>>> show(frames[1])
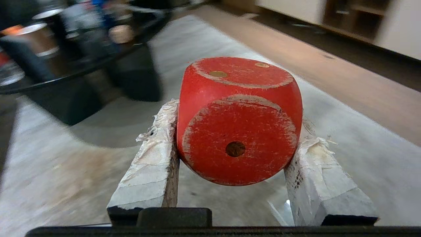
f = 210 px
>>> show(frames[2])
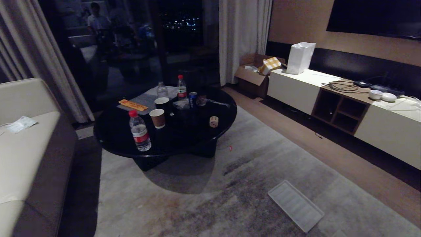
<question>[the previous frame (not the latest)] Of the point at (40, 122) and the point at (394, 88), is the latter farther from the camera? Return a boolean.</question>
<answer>False</answer>
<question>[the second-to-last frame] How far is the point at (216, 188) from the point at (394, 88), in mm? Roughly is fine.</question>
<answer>994</answer>
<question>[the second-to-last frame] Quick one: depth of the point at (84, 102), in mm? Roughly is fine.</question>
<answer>1145</answer>
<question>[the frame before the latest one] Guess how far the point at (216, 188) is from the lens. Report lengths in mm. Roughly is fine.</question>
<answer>790</answer>
